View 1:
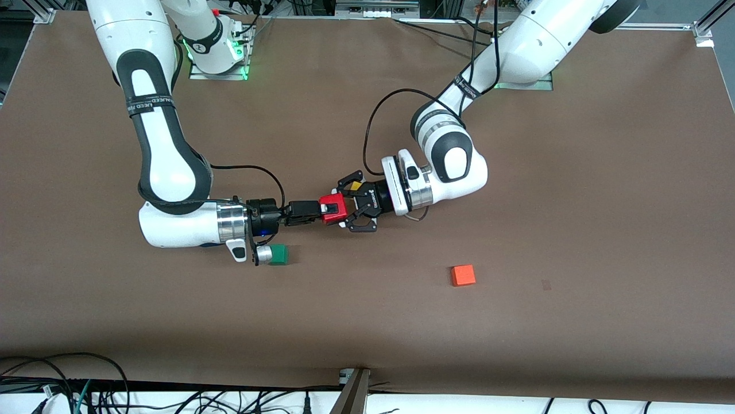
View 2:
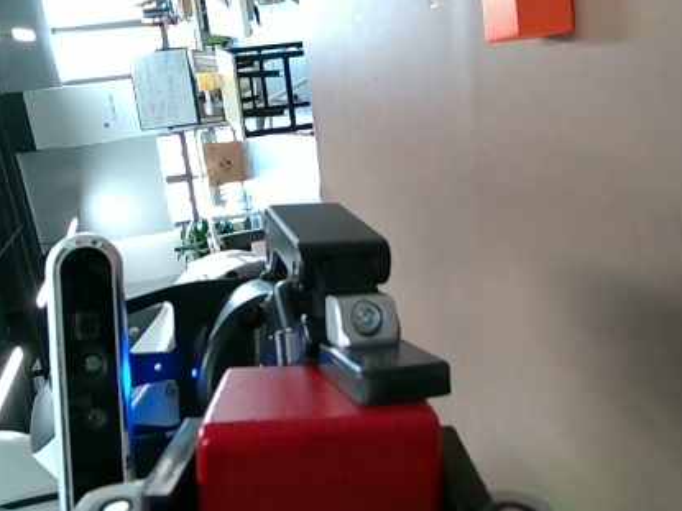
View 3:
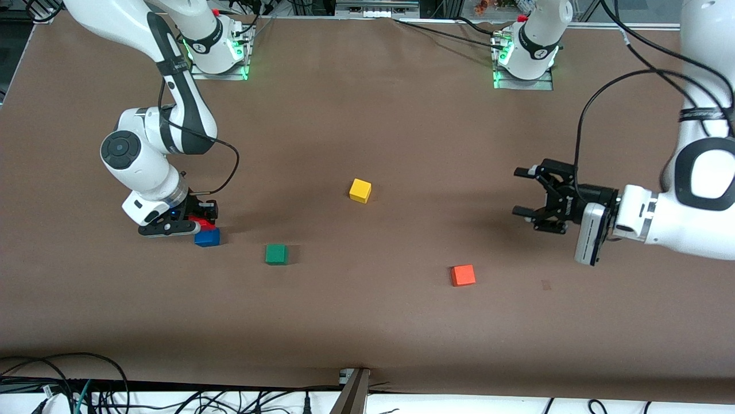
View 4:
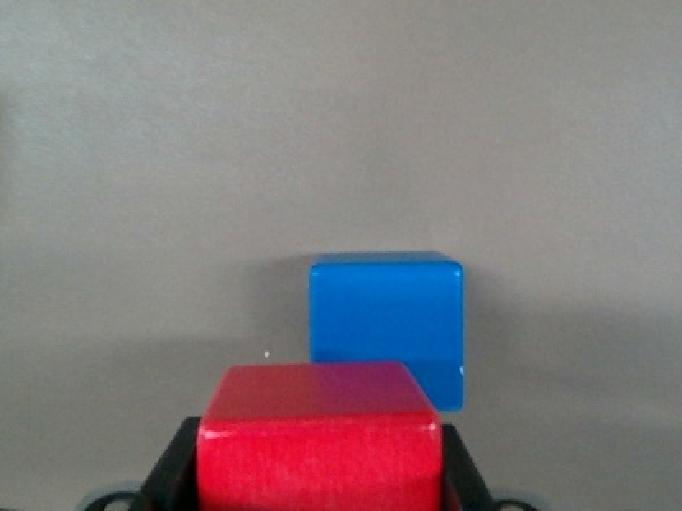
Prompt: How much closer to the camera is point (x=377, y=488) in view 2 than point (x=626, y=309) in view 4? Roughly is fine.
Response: 5 inches.

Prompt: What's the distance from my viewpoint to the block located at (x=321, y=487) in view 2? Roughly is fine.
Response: About 5 inches.

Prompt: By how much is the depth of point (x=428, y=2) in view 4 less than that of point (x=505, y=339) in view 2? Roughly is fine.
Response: 16 inches.

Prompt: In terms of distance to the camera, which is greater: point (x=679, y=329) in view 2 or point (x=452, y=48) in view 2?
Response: Point (x=452, y=48) in view 2.

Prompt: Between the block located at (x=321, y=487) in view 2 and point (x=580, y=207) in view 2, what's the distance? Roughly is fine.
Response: About 16 inches.

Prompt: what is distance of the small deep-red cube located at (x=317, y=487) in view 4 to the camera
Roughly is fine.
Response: About 6 inches.

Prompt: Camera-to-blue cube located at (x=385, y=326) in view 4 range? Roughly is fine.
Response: About 8 inches.

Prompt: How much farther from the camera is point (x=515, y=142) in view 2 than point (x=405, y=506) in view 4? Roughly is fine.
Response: 16 inches.

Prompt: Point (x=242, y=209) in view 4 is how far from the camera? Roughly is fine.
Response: About 10 inches.

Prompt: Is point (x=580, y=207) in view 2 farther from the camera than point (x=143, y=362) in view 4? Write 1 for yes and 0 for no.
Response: 1

